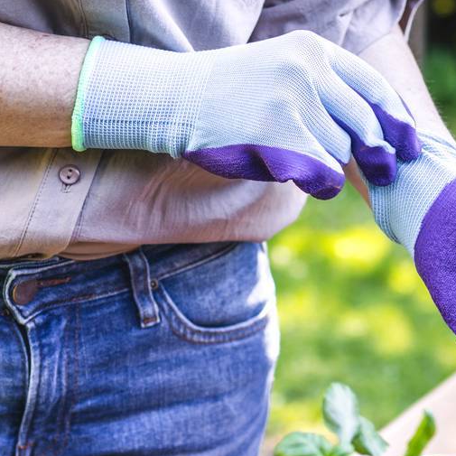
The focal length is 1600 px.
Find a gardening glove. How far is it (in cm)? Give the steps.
Pixel: (248, 109)
Edges: (79, 92), (414, 130)
Size in pixels = √((414 − 79)² + (130 − 92)²) = 337 px
Actual size ≈ 20.2 cm
Distance = focal length × actual size / size in pixels = 1600 × 20.2 / 337 = 95.9 cm
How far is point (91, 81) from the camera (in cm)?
95.2
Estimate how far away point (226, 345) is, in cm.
113.8
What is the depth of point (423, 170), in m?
1.006
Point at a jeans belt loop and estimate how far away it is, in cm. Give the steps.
Pixel: (143, 287)
Edges: (134, 250), (152, 326)
Size in pixels = √((152 − 134)² + (326 − 250)²) = 78 px
Actual size ≈ 5.3 cm
Distance = focal length × actual size / size in pixels = 1600 × 5.3 / 78 = 108.7 cm
